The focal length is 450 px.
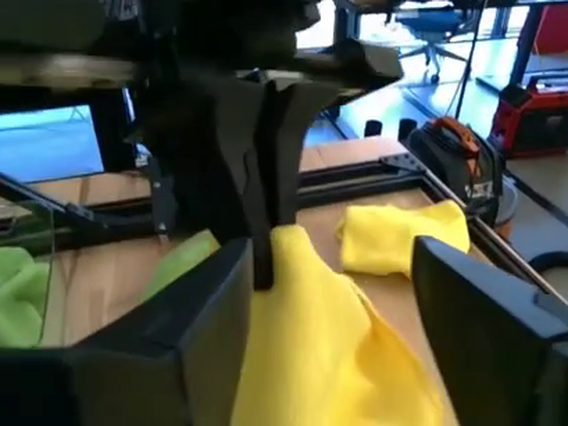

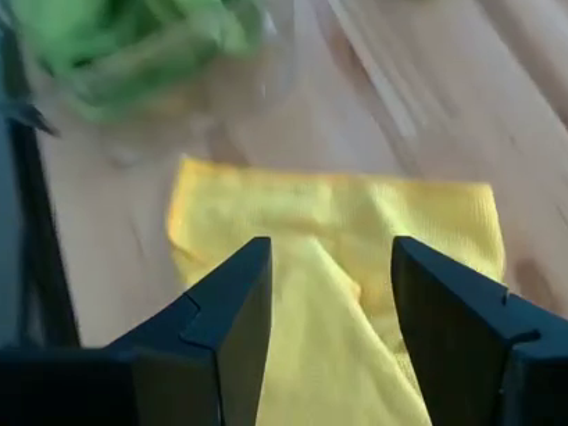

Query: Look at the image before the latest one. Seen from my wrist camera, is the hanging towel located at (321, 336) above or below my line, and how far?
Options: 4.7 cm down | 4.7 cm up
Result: 4.7 cm down
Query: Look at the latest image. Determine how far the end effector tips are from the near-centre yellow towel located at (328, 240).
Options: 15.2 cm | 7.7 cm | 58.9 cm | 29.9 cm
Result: 15.2 cm
